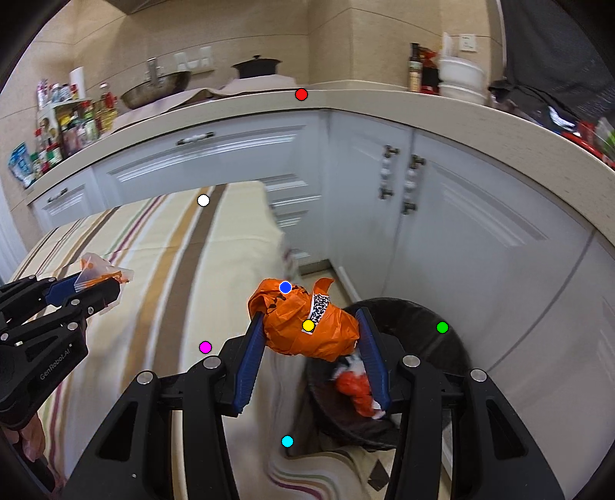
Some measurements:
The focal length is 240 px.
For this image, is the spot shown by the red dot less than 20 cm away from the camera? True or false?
False.

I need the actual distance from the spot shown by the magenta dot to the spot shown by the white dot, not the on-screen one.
29.5 cm.

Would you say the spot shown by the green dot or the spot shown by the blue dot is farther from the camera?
The spot shown by the green dot.

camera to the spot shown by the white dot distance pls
37.9 cm.

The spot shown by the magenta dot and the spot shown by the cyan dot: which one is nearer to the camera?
The spot shown by the magenta dot.

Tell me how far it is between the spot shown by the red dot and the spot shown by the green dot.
68.8 cm.

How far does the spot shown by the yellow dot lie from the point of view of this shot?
10.1 cm.

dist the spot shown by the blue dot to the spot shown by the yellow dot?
2.1 cm.

